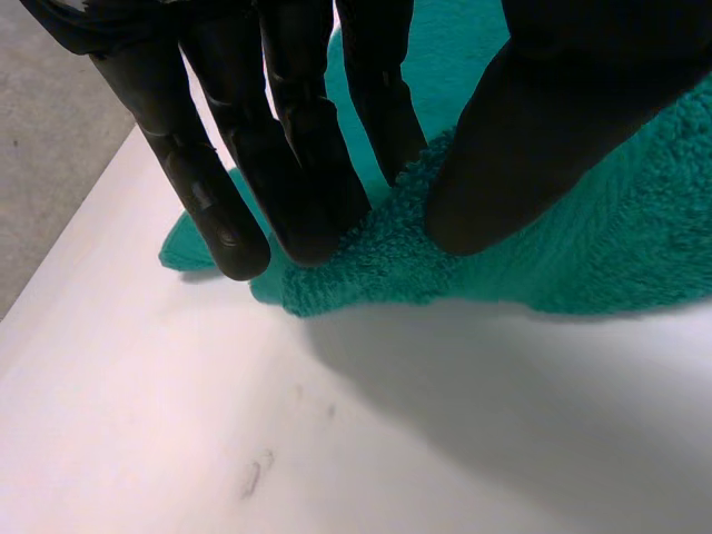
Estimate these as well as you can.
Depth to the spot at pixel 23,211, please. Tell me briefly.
That's 0.584 m.
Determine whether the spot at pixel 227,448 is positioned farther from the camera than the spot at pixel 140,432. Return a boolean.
false
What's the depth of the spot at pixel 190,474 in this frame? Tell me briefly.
Close to 0.232 m.
